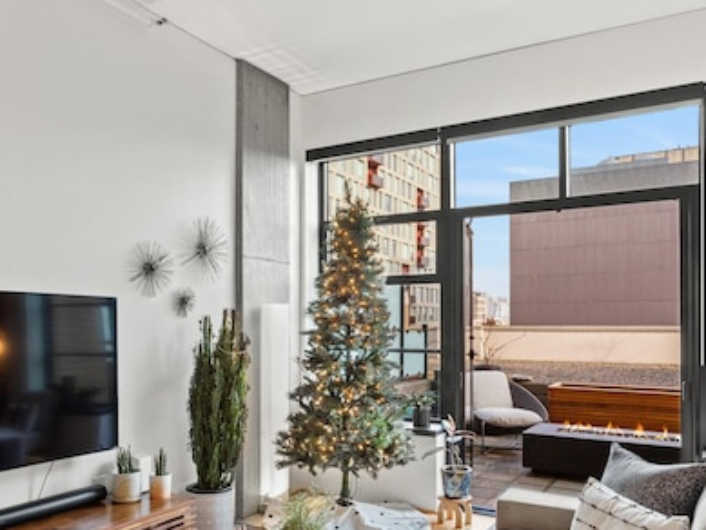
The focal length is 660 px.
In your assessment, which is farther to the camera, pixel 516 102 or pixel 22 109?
pixel 516 102

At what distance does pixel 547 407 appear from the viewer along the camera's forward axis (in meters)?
7.33

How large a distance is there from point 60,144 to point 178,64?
1.23m

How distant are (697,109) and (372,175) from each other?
2427 millimetres

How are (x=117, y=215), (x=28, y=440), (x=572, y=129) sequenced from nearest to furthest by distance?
1. (x=28, y=440)
2. (x=117, y=215)
3. (x=572, y=129)

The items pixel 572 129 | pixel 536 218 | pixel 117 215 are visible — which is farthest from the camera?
pixel 536 218

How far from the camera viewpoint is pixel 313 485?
207 inches

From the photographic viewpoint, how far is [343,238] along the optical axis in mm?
4864

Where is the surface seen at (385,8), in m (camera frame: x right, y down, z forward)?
(0.20, -1.64, 4.41)

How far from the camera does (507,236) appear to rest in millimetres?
7290

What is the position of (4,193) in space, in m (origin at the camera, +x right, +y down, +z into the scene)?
(-1.82, -0.37, 3.40)

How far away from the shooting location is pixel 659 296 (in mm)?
7531

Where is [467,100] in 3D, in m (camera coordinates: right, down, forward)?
(0.87, -1.25, 5.23)

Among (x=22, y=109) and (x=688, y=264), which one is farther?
(x=688, y=264)

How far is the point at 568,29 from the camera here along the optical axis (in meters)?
4.78

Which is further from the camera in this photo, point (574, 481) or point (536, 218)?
point (536, 218)

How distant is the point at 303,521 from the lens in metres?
2.47

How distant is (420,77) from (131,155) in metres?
2.43

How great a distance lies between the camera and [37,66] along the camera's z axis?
3.63m

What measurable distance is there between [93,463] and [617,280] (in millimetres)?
6086

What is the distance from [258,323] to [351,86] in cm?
217

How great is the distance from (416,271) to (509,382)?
264 centimetres

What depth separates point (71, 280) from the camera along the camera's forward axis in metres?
3.70
